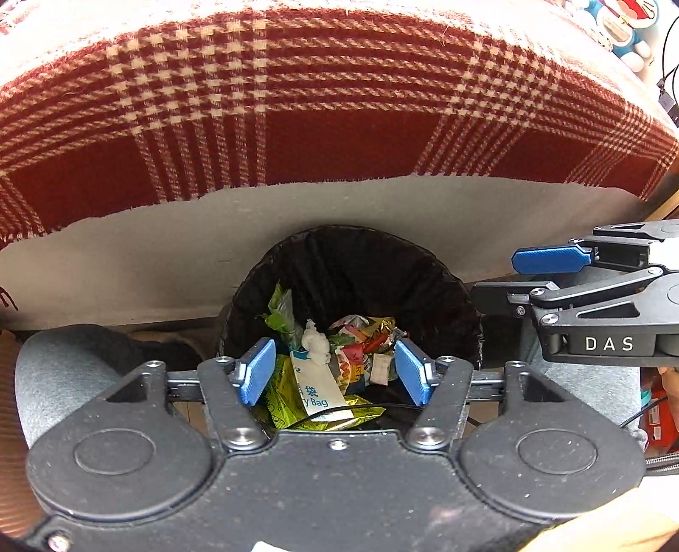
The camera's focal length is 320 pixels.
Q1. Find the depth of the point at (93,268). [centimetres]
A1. 36.2 cm.

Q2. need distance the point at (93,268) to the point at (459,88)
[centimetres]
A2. 49.0 cm.

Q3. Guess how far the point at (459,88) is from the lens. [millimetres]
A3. 173 mm.

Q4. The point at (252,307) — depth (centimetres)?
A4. 34.7 cm.

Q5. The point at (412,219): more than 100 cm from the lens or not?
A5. No.

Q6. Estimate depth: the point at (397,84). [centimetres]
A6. 16.8 cm.

